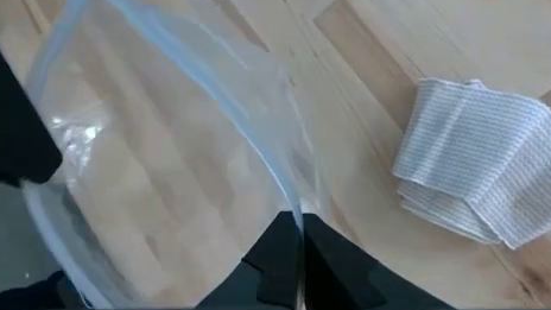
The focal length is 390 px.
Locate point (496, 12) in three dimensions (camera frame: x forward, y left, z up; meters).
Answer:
(0.287, -0.162, 0.105)

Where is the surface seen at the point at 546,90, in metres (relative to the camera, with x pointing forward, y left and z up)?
(0.278, -0.192, 0.046)

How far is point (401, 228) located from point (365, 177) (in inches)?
1.97

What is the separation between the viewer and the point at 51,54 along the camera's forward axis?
1.373 ft

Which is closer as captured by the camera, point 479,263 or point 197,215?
point 479,263

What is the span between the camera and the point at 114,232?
404 millimetres

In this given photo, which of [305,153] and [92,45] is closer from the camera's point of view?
[305,153]

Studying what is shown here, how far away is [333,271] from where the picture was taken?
0.071m

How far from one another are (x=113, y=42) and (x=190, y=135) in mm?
137

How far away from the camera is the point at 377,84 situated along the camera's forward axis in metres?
0.316

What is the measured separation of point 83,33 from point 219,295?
433mm

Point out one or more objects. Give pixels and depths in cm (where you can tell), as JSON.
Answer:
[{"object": "folded beige bandage", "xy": [500, 179], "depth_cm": 24.7}, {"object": "wooden worktop", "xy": [447, 19], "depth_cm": 29.8}, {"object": "clear plastic bag", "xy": [173, 138]}]

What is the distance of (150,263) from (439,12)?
35.0 centimetres

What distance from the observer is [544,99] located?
0.279 meters

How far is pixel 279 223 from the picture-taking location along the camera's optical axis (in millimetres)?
97

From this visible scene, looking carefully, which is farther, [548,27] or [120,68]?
[120,68]

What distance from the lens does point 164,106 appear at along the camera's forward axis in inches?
15.04

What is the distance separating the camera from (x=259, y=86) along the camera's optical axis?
336mm
